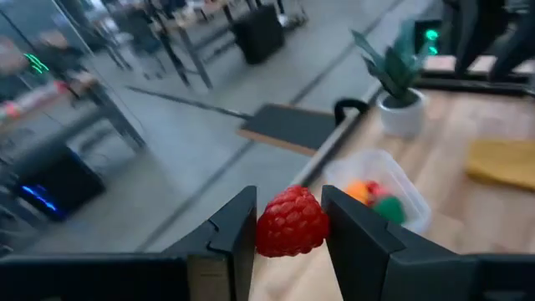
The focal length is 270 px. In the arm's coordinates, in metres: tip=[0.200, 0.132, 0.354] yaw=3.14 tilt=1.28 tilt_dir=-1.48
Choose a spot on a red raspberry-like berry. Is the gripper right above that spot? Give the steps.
Red raspberry-like berry: pixel (291, 221)
Where the gripper would land: (294, 200)
Error right in the image ≈ 0.000 m
Error up in the image ≈ -0.016 m
Image right, in the arm's axes = (cos(yaw), sin(yaw)) = (cos(3.14), sin(3.14)) = (-1.000, 0.002)
Image up, in the arm's axes = (-sin(yaw), cos(yaw)) = (-0.002, -1.000)
Move = error right · image right + error up · image up = 0.000 · (-1.000, 0.002) + (-0.016) · (-0.002, -1.000) = (0.000, 0.016) m
New position = tip + move = (0.200, 0.132) + (0.000, 0.016) = (0.200, 0.148) m
Length of the move = √(0.000² + 0.016²) = 0.016 m
Lined up (within 0.02 m)? 0.016 < 0.02, so yes
